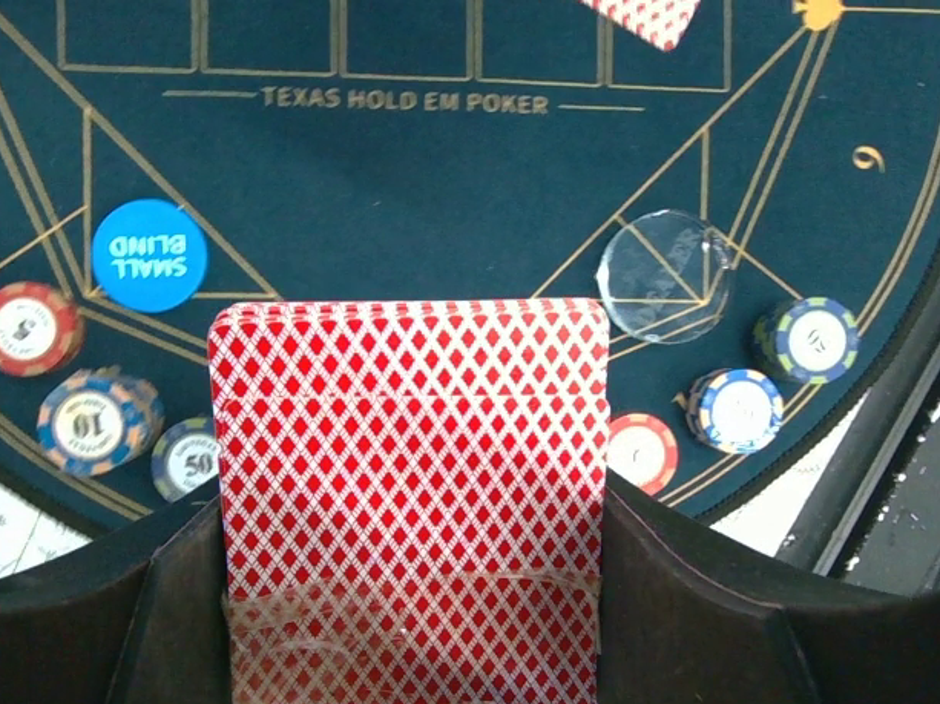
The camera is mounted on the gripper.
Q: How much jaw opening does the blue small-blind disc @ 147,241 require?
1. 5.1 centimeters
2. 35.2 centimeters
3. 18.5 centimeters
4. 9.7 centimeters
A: 1
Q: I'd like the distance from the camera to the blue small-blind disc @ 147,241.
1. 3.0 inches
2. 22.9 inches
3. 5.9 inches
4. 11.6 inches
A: 4
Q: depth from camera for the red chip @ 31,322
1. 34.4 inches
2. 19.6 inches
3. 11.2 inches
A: 3
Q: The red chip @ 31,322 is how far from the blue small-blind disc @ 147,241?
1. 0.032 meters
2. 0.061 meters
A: 2
